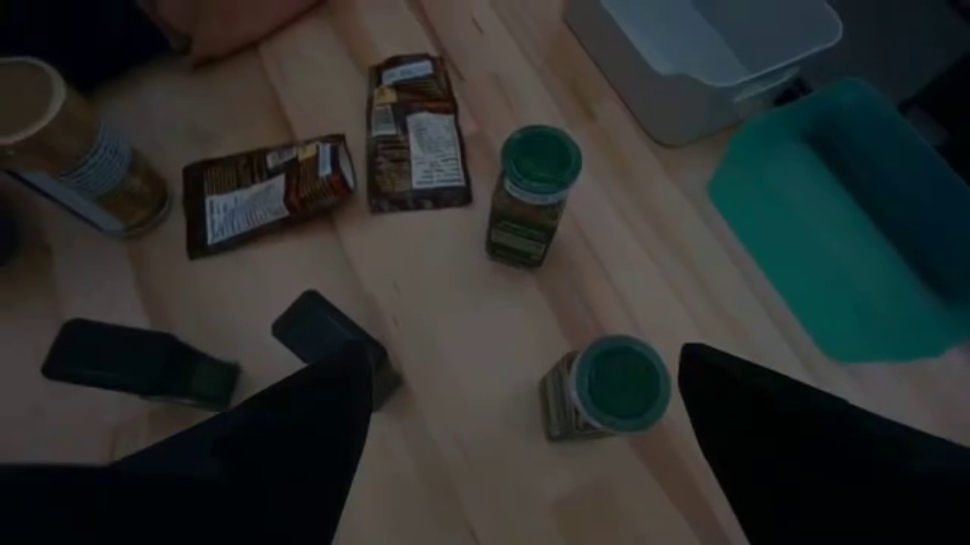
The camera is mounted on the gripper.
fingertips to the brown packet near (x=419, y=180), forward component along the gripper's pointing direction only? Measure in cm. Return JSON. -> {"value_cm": 28.2}
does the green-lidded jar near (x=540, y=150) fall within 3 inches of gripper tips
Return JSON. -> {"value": false}
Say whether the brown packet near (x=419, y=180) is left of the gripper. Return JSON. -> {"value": true}
